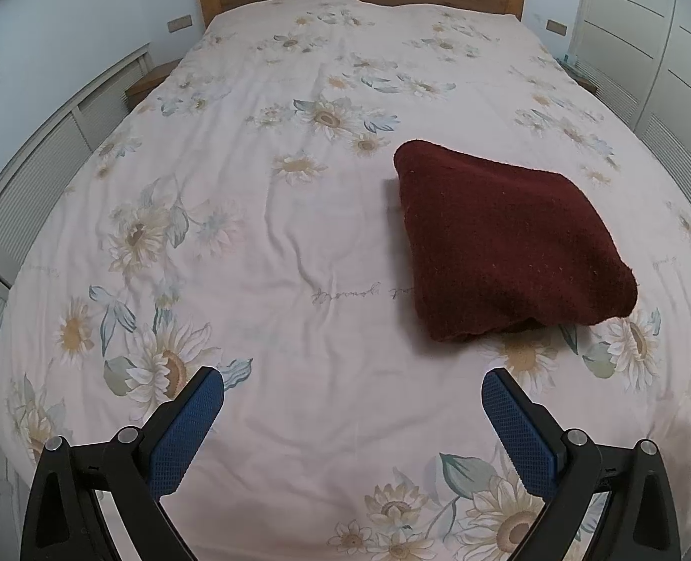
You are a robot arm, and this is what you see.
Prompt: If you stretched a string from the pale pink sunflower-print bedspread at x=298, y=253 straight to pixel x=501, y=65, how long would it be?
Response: About 101.1 centimetres

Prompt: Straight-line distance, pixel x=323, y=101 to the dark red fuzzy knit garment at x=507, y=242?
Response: About 48.7 centimetres

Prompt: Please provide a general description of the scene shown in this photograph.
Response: The photograph shows a bed covered with a pale, floral-patterned bedspread, on which a dark red piece of fabric lies folded. Two black gripper fingers with blue pads extend into view from the lower corners. Pale walls and white louvred panels are visible on either side of the bed.

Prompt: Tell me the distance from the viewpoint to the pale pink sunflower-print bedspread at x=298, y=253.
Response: About 34.1 centimetres

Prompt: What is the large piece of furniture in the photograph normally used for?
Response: It is normally used for sleeping or resting.

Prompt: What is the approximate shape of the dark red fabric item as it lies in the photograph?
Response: Roughly rectangular with rounded corners.

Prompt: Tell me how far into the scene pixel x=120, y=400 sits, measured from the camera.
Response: About 24.5 centimetres

